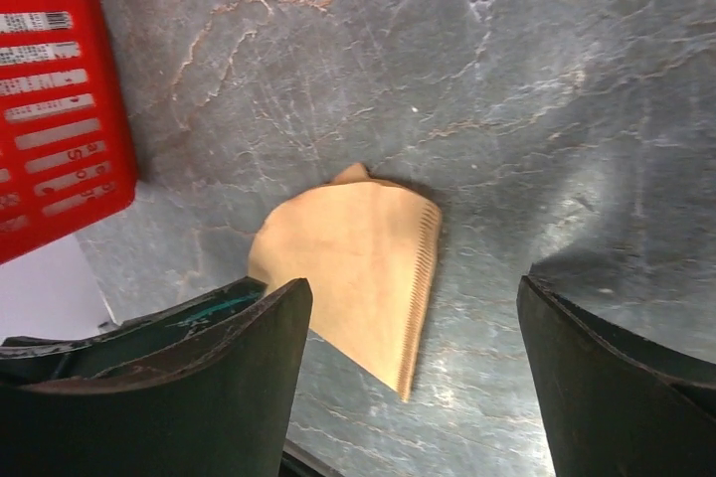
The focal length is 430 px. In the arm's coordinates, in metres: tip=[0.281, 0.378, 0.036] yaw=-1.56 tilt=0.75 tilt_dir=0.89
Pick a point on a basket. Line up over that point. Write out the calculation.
Basket: at (69, 171)
Where the gripper would land: (451, 263)
Offset right in the picture ≈ -0.236 m
Offset up in the picture ≈ 0.012 m
Picture right, in the arm's axes = (cos(yaw), sin(yaw)) = (cos(-1.56), sin(-1.56)) = (0.011, -1.000)
Picture up, in the arm's axes = (-sin(yaw), cos(yaw)) = (1.000, 0.011)
Move = offset right · picture right + offset up · picture up = -0.236 · (0.011, -1.000) + 0.012 · (1.000, 0.011) = (0.009, 0.236) m
New position = tip + move = (0.281, 0.378) + (0.009, 0.236) = (0.290, 0.614) m
Length of the move = √(0.009² + 0.236²) = 0.236 m
Lined up to begin with (within 0.02 m)? 0.236 ≥ 0.02, so no
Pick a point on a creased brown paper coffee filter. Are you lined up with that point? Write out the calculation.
Creased brown paper coffee filter: at (349, 236)
Where the gripper would land: (451, 263)
Offset right in the picture ≈ -0.049 m
Offset up in the picture ≈ 0.002 m
Picture right, in the arm's axes = (cos(yaw), sin(yaw)) = (cos(-1.56), sin(-1.56)) = (0.011, -1.000)
Picture up, in the arm's axes = (-sin(yaw), cos(yaw)) = (1.000, 0.011)
Move = offset right · picture right + offset up · picture up = -0.049 · (0.011, -1.000) + 0.002 · (1.000, 0.011) = (0.001, 0.049) m
New position = tip + move = (0.281, 0.378) + (0.001, 0.049) = (0.282, 0.427) m
Length of the move = √(0.001² + 0.049²) = 0.049 m
Lined up (within 0.02 m)? 0.049 ≥ 0.02, so no
